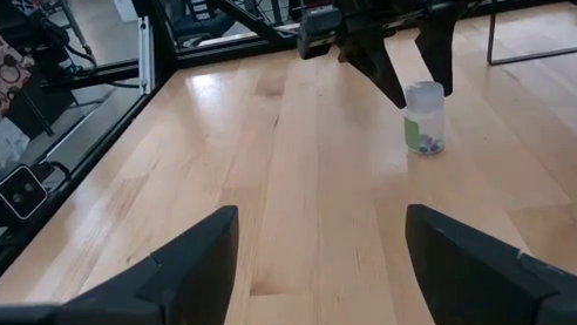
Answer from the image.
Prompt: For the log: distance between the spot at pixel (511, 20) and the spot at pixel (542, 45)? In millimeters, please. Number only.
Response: 134

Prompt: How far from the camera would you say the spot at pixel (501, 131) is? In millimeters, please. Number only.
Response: 360

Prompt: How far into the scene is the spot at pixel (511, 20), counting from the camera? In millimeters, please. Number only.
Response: 613

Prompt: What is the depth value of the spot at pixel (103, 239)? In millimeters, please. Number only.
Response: 347

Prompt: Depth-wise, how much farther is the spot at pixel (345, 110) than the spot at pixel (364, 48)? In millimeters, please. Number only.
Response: 113

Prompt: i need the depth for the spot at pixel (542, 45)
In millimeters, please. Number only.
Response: 505

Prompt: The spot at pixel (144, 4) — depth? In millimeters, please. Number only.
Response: 691

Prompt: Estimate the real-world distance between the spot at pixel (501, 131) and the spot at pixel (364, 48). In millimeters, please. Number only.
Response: 155

